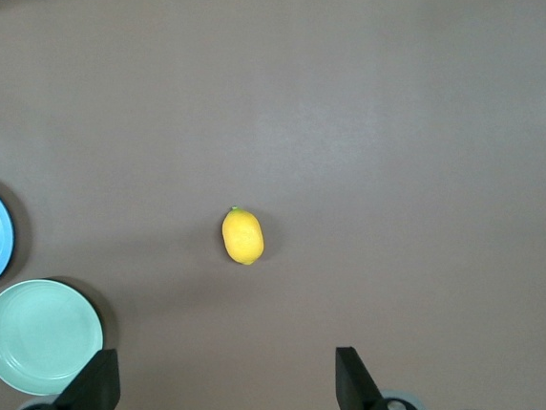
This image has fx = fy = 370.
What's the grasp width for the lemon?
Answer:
About 5.7 centimetres across.
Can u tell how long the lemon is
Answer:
I make the lemon about 8.6 centimetres.
